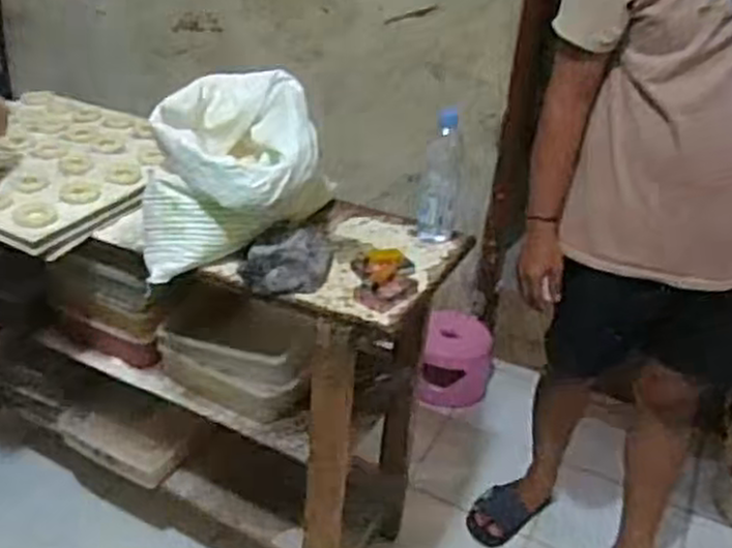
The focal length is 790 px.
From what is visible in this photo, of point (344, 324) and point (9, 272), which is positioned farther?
point (9, 272)

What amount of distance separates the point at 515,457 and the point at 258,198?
1.023 metres

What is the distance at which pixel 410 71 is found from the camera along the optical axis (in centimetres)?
223.7

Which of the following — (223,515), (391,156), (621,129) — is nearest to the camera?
(621,129)

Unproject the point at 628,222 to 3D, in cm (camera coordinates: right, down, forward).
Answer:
(43.2, -8.9, 142.0)

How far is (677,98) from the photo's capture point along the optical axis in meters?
1.344

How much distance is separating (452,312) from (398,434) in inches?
28.74

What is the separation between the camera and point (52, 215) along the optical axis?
1.317 meters

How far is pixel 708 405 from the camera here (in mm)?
1986

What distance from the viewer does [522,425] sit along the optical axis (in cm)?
194.4

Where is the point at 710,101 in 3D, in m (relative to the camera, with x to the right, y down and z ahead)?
(0.533, -0.274, 1.344)

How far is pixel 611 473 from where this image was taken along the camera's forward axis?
181.0 cm

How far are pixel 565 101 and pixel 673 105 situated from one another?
6.57 inches

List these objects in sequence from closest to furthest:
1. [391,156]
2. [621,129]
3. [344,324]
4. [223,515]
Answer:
1. [344,324]
2. [621,129]
3. [223,515]
4. [391,156]

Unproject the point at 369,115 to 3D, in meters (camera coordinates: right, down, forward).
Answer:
(0.003, -0.465, 2.320)

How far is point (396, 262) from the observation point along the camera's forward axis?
1.340 meters

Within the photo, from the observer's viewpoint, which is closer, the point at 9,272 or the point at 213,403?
the point at 213,403

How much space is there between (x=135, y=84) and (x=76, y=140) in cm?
100.6

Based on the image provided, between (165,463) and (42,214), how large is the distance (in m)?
0.631

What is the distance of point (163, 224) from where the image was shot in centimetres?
129.4

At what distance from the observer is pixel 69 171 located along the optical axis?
148.1 centimetres

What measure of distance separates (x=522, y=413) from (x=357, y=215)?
0.688 m

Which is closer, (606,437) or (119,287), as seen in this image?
(119,287)
